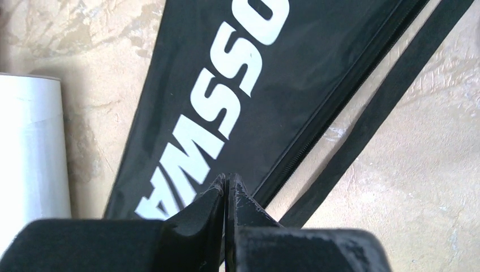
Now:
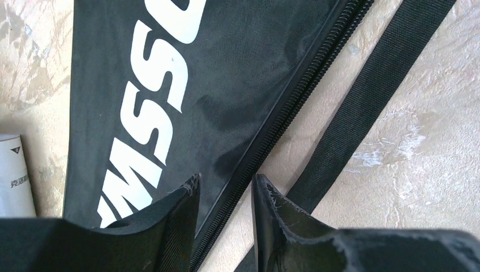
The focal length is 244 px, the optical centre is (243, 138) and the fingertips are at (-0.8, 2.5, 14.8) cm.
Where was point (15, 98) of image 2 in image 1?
[43, 46]
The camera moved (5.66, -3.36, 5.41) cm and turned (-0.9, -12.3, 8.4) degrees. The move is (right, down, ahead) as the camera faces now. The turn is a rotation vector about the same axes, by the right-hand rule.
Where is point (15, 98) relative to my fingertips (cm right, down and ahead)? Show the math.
Match in image 1: (43, 46)
Lens distortion: small
Corrected for the turn = (43, 46) rotated by (0.9, 12.3, -8.4) degrees = (108, 77)
Parallax in x = 108 - 15 = 93 px
Pixels from centre = 108 - 243 = -135 px
Depth = (focal length × move right - pixels from centre × move ahead) / parallax = (244 × 5.66 - (-135) × 5.41) / 93 = (1381.04 - (-730.35)) / 93 = 2111.39 / 93 = 22.7 cm
Right of the camera ≈ -21.5 cm
Down from the camera ≈ -3.7 cm
Offset = (right, down, depth) - fingertips = (-21.5, -3.7, 22.7) - (-0.8, 2.5, 14.8) = (-20.7, -6.2, 7.9) cm
Between the fingers? no
